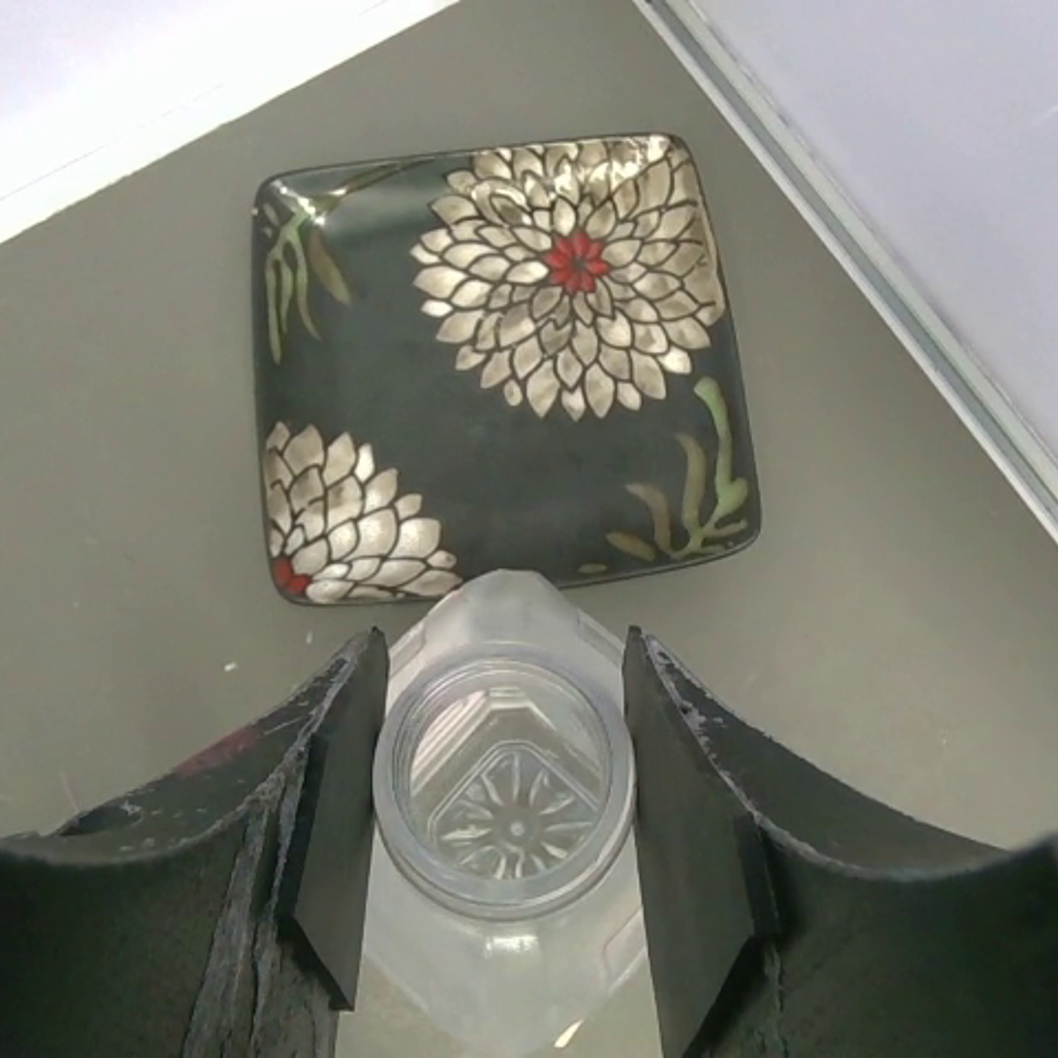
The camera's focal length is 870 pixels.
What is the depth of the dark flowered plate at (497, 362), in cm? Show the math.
Actual size: about 19.7 cm
Opposite edges: (259, 397), (735, 343)
Size in pixels = sqrt((735 - 259)^2 + (397 - 343)^2) = 479 px
Distance from the camera = focal length * actual size / size in pixels = 870 * 19.7 / 479 = 35.8 cm
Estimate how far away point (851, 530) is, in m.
0.361
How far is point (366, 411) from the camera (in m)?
0.362
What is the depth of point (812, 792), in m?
0.081
